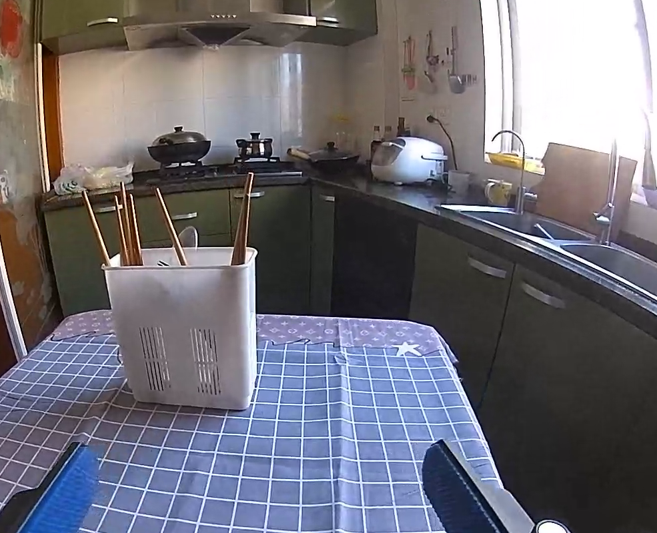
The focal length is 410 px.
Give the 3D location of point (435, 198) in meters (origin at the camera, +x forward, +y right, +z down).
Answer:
(1.429, 0.384, -0.248)

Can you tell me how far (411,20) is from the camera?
6.228 ft

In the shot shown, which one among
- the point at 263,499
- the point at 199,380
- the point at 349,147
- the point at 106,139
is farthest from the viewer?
the point at 349,147

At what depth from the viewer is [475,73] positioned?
1.602 meters

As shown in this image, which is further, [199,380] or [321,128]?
[321,128]

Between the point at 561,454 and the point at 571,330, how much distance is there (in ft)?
0.859

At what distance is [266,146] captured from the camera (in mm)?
2116

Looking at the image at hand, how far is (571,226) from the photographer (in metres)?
1.188

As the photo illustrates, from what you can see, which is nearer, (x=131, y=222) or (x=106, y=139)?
(x=131, y=222)

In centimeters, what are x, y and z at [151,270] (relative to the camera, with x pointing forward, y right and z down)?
(34.4, -15.7, 0.1)

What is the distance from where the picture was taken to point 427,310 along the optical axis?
3.964ft

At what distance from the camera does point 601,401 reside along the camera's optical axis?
2.066 feet

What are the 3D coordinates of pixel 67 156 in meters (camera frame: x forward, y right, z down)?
(1.935, -1.421, -0.692)

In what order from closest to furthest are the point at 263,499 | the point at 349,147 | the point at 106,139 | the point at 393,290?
1. the point at 263,499
2. the point at 393,290
3. the point at 106,139
4. the point at 349,147

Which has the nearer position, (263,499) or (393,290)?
(263,499)

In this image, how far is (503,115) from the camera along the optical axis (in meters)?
1.615

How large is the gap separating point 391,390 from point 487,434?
67.4cm

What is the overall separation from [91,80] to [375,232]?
1787 millimetres

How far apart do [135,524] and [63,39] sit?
218.5cm

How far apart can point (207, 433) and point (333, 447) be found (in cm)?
12.2

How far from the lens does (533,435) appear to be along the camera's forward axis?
797 mm

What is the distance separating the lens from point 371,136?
2.250m

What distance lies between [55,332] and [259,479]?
44.3 cm
